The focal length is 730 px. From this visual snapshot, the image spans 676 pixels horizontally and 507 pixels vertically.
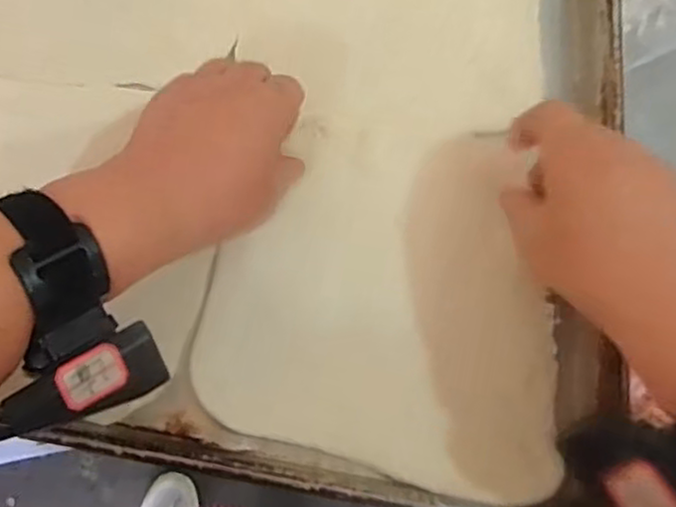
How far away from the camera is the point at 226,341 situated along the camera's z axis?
385 mm

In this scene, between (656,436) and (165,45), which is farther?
(165,45)

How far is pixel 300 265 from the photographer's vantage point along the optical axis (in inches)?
15.95

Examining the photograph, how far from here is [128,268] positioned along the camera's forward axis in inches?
11.86

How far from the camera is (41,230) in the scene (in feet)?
0.919

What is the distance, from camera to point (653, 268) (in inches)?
13.34

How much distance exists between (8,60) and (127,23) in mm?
78

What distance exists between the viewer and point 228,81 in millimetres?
357

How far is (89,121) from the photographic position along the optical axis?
41.0 cm

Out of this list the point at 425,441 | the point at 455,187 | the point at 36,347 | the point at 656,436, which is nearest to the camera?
the point at 36,347

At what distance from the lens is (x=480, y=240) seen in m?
0.424

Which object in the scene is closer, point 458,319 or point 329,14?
point 458,319

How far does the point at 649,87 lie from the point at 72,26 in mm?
500

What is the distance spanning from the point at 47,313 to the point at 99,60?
0.668 feet

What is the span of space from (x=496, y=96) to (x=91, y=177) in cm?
25.4

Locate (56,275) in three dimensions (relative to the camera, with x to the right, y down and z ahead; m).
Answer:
(-0.114, 0.009, 0.280)

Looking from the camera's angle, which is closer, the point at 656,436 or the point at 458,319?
the point at 656,436

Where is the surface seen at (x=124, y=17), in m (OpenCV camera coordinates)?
(-0.135, -0.150, 0.437)

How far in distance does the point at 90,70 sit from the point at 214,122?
133 millimetres

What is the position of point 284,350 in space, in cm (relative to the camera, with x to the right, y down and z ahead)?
(-3.0, 5.1, 39.0)

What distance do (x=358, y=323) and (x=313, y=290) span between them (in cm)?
2.9

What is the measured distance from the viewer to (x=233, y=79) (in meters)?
0.357

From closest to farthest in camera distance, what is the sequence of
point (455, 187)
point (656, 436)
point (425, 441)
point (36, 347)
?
point (36, 347) → point (656, 436) → point (425, 441) → point (455, 187)
